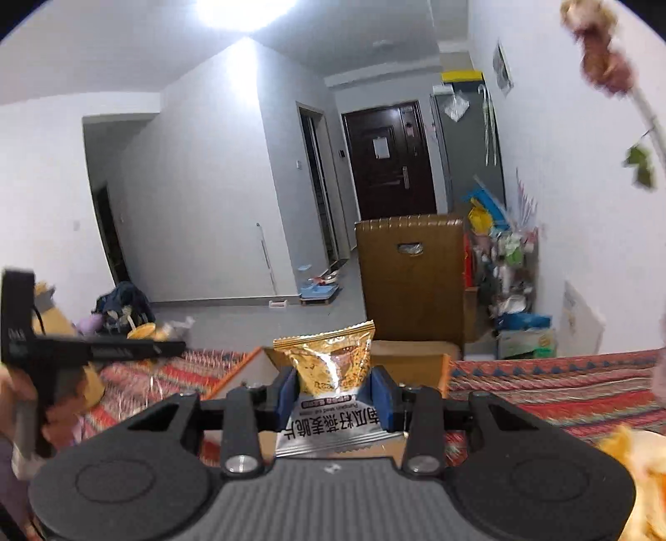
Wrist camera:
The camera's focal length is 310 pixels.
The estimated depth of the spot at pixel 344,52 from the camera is 2.9 m.
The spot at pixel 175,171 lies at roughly 2.9 m from the camera.
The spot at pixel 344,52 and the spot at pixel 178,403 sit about 4.1 m from each other.
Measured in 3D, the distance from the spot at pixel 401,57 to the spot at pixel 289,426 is 4.5 m.
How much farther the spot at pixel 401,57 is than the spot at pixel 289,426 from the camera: 3.0 m.
